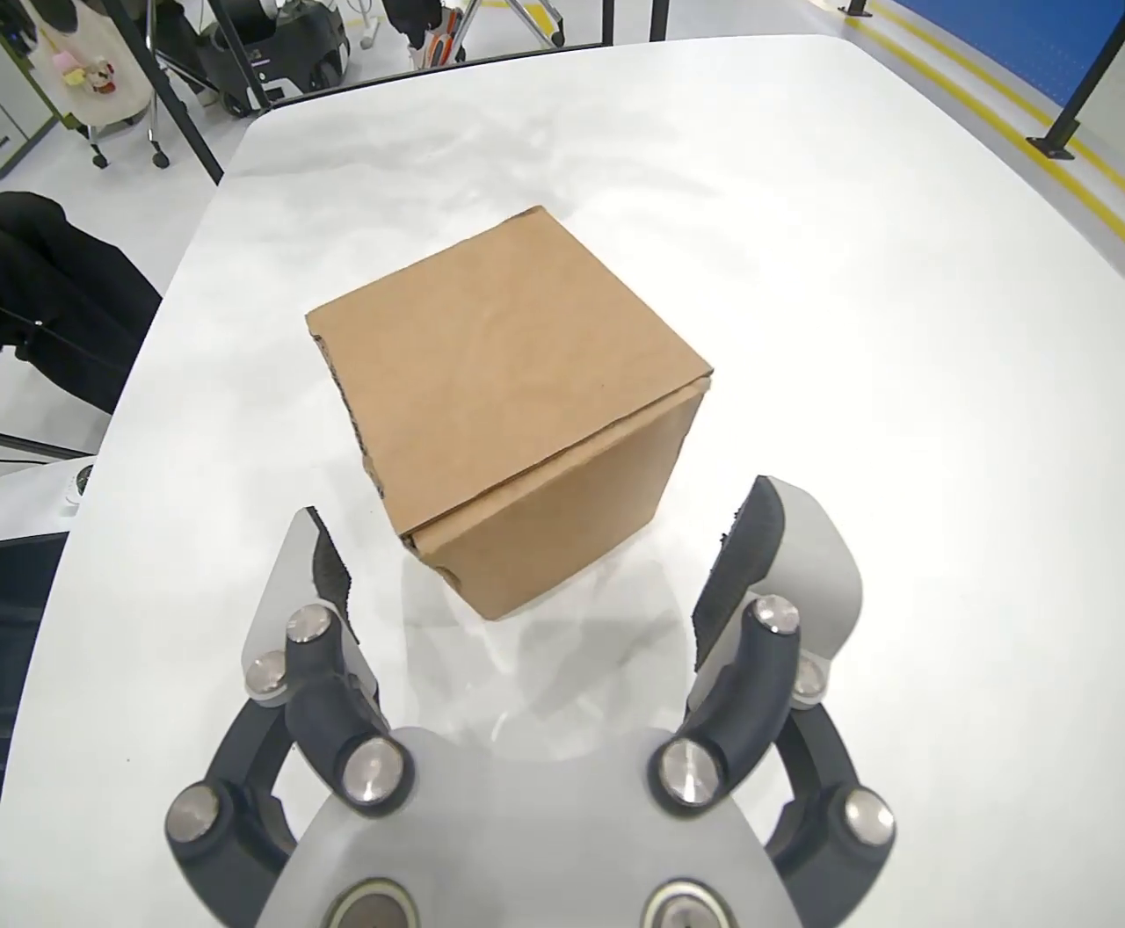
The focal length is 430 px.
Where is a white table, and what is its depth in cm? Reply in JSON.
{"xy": [881, 264], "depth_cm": 22.9}
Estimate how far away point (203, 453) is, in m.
0.211
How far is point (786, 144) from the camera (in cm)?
29.3
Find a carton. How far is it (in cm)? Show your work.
Position in the image: (511, 412)
Edge pixels: (371, 480), (677, 335)
Apparent size = sqrt((677 - 371)^2 + (480 - 335)^2) = 339 px
Real size ≈ 8.1 cm
Distance from the camera = focal length * real size / apparent size = 430 * 8.1 / 339 = 10.3 cm
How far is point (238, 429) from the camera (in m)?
0.216
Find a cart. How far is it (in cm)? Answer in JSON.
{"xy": [281, 43], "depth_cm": 147.5}
